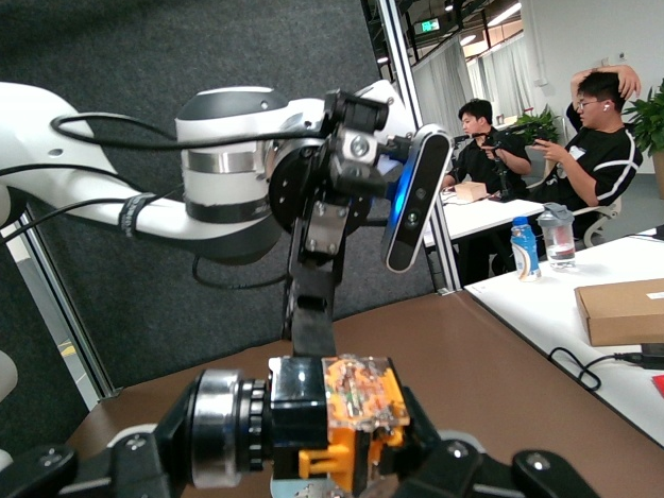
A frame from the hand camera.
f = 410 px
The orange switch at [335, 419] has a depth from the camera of 11.8 centimetres.
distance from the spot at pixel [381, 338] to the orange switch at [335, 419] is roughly 106.5 centimetres
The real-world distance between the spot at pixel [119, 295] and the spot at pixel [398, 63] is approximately 111.4 centimetres.
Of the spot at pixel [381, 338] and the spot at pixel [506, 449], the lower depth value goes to the spot at pixel [506, 449].
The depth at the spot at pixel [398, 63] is 118.0 centimetres.
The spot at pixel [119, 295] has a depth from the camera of 130.5 centimetres.
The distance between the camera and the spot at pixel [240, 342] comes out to 135.7 centimetres.
